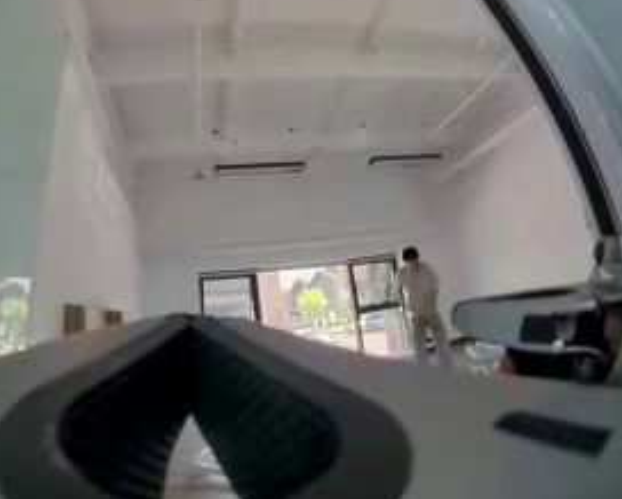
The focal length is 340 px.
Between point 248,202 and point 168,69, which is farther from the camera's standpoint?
point 248,202

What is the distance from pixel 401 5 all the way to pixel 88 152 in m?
3.161

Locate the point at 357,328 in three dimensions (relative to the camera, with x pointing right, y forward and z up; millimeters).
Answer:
(792, 6149, -1317)

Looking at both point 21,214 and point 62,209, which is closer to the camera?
point 21,214

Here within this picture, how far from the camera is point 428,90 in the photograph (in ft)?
14.059

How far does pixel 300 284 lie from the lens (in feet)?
19.065

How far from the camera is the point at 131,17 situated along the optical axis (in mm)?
2166

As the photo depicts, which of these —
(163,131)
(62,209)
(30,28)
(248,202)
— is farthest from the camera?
(248,202)

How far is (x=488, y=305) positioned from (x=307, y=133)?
4644mm

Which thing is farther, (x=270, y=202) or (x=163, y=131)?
(x=270, y=202)

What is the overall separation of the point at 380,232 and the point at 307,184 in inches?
57.59

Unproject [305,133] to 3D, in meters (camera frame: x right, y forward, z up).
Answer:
(-0.032, 4.608, 1.554)

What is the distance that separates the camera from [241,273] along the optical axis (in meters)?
5.517

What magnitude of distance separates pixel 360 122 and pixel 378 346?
375.0 centimetres

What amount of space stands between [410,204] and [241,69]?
4.171 metres

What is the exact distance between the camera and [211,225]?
16.642ft

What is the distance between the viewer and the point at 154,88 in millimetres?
3039

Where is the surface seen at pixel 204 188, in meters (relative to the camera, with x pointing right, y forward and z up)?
(-1.593, 5.048, 0.889)

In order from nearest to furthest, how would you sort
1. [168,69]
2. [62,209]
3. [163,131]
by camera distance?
[62,209] → [168,69] → [163,131]

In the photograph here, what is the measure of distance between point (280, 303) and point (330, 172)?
2.242m

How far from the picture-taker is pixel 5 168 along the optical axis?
2.163 ft

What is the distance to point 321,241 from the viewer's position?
5621 millimetres

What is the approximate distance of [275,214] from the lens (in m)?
5.411
